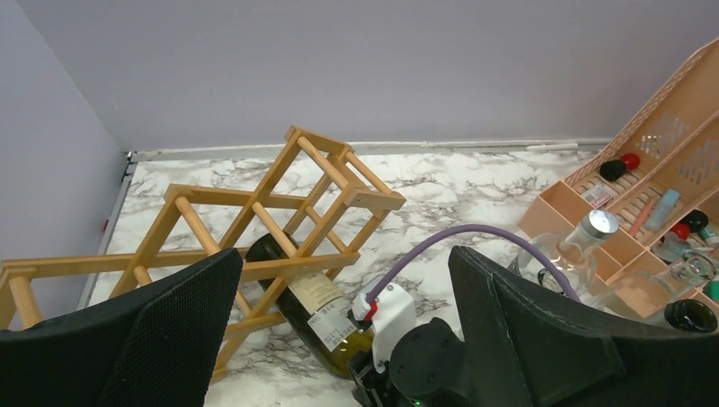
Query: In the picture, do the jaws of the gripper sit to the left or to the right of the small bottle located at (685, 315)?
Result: left
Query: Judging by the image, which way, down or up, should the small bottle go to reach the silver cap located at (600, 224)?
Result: up
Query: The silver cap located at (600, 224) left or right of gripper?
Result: right
